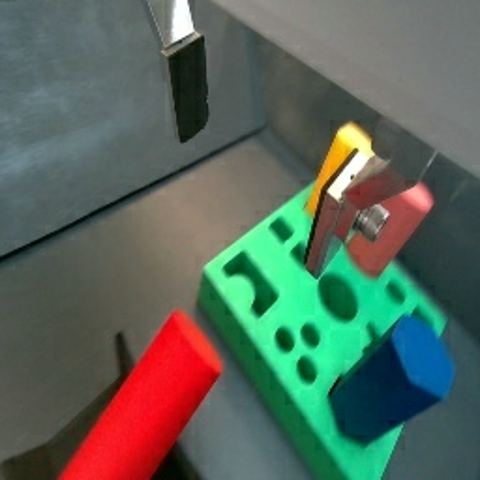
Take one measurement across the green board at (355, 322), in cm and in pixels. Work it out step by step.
Actual size ≈ 24.7 cm
Edges: (260, 395), (411, 280)
Size in pixels = √((411 − 260)² + (395 − 280)²) = 190 px
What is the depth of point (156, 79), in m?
0.447
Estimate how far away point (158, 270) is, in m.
0.376
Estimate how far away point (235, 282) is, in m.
0.334
